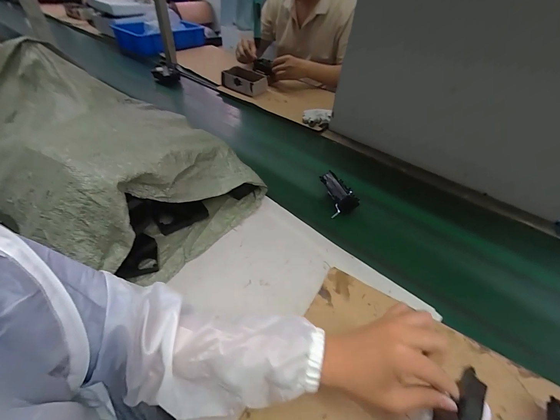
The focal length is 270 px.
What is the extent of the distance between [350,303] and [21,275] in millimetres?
448

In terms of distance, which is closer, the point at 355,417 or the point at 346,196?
the point at 355,417

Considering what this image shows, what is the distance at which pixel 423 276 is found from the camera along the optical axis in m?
0.569

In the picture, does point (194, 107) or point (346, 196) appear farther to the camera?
point (194, 107)

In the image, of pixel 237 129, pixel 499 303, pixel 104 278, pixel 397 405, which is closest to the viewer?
pixel 397 405

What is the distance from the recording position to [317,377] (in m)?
0.294

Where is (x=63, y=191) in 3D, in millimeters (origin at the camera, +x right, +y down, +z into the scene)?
(-358, -31, 443)

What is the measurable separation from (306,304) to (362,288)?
11.6 cm

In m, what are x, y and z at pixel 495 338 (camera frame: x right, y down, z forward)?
(0.395, 0.235, 0.492)

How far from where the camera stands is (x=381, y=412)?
1.224 ft

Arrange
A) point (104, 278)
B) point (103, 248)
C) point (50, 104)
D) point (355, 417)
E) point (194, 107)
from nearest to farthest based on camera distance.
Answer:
point (104, 278)
point (355, 417)
point (103, 248)
point (50, 104)
point (194, 107)

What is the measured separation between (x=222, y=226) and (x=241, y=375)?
351mm

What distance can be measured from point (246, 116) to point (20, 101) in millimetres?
669

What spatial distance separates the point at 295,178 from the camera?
757 millimetres

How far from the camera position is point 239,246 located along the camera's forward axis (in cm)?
56.4

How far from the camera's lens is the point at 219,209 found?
64.7cm

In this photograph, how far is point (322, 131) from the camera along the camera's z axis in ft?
3.226

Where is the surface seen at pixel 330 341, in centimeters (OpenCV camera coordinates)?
(6.0, 15.6, 31.7)

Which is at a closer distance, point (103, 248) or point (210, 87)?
point (103, 248)

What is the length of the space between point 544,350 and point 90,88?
1189 mm

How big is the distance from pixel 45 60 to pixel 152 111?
0.303 meters

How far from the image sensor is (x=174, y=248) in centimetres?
55.0

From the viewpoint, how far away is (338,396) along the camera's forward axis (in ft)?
1.246
